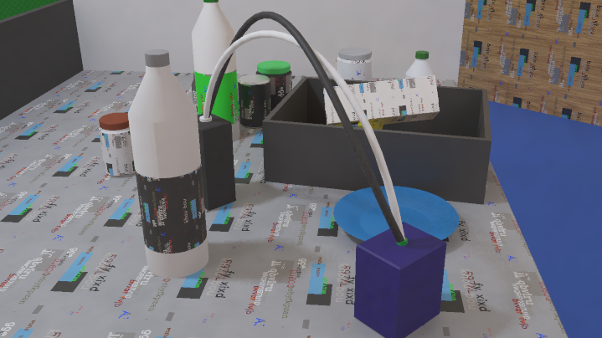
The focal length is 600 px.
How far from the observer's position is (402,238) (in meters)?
0.72

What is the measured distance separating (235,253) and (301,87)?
502 millimetres

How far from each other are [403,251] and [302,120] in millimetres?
668

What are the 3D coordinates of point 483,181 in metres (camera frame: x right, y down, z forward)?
(0.313, 0.021, 1.022)

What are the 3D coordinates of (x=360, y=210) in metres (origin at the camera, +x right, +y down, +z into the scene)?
(0.100, 0.070, 1.012)

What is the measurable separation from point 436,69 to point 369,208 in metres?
0.84

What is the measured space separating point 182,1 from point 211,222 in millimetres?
953

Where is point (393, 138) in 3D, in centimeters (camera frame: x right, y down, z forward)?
(15.9, -5.3, 103.3)

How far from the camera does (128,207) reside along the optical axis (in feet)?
3.44

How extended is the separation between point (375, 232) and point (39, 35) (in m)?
1.13

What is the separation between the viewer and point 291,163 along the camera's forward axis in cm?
110.3

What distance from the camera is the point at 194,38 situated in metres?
1.22

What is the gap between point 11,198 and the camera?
108.1 centimetres

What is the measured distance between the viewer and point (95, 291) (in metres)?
0.83

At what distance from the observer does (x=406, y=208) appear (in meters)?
1.02

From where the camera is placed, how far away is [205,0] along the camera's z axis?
47.53 inches

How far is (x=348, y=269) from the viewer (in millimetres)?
867

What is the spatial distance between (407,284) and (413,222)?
0.29 metres
